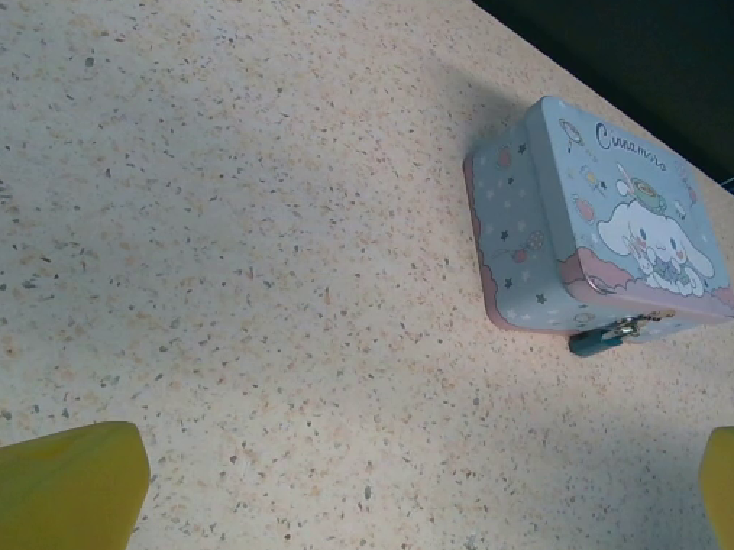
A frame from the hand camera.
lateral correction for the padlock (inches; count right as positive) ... 4.6
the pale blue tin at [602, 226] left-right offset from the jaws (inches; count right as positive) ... 4.0
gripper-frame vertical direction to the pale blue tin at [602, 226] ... down
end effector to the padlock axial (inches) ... 9.1
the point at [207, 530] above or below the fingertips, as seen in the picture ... below
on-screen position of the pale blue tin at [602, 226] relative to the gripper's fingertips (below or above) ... above
